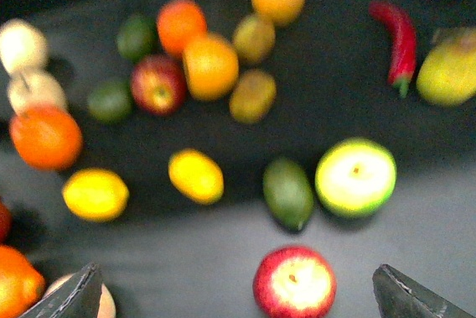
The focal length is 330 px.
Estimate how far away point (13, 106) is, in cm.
52.9
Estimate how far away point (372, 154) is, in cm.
36.1
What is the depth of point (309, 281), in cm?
32.1
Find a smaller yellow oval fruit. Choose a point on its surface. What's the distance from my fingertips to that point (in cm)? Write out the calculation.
Where the fingertips would meet: at (233, 276), depth: about 10.0 cm
Smaller yellow oval fruit: at (195, 175), depth: about 42.1 cm
Forward = object depth - fingertip depth = 42.1 - 10.0 = 32.1 cm
Right of the fingertips: about -2.3 cm
Down from the fingertips: about -5.4 cm
Total distance = sqrt(forward^2 + right^2 + down^2) = sqrt(32.1^2 + (-2.3)^2 + (-5.4)^2) = 32.6 cm
